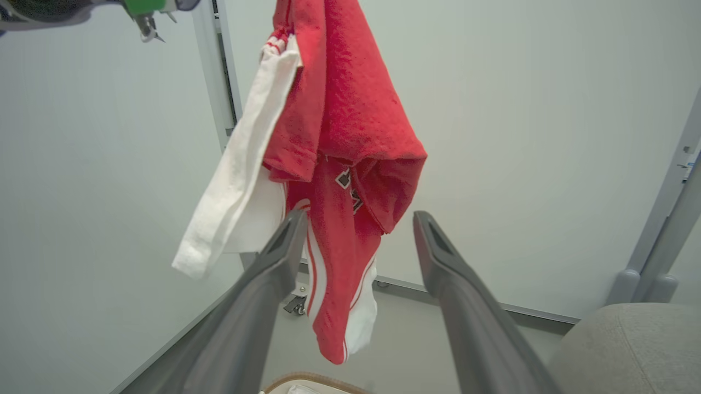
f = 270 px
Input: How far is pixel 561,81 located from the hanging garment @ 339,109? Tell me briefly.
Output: The distance is about 54.9 cm.
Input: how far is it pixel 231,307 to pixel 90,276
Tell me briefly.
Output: About 58.0 cm, straight-line.
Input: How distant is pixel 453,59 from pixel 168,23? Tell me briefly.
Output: Estimated: 56.4 cm.
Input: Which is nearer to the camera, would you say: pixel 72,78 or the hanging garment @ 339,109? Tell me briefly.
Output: It looks like the hanging garment @ 339,109 is nearer.
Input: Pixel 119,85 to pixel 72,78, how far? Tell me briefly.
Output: My estimate is 6.6 cm.
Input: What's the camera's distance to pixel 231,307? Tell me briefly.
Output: The camera is 6.8 cm from pixel 231,307.
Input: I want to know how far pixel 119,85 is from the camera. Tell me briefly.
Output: About 45.0 cm.
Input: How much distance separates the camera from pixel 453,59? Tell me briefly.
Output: It's 52.4 cm away.
